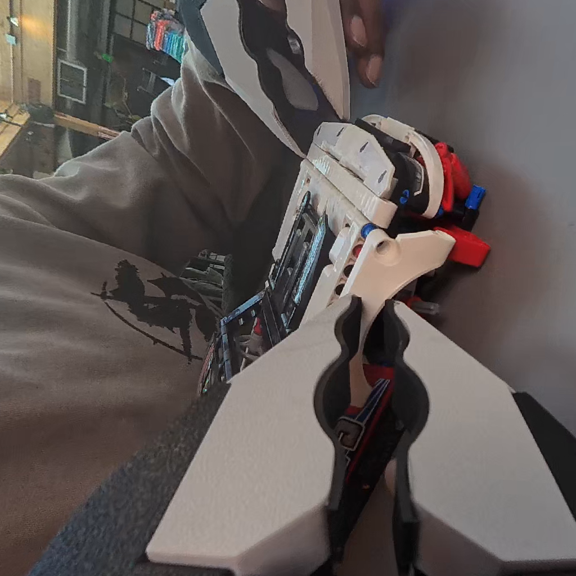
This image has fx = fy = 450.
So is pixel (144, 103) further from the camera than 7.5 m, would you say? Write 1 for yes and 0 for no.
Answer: 0
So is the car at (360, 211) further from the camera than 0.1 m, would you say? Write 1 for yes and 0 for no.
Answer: 1
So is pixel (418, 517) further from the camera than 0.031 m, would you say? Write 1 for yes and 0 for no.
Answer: 1
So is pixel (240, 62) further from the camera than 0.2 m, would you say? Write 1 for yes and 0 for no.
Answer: 1
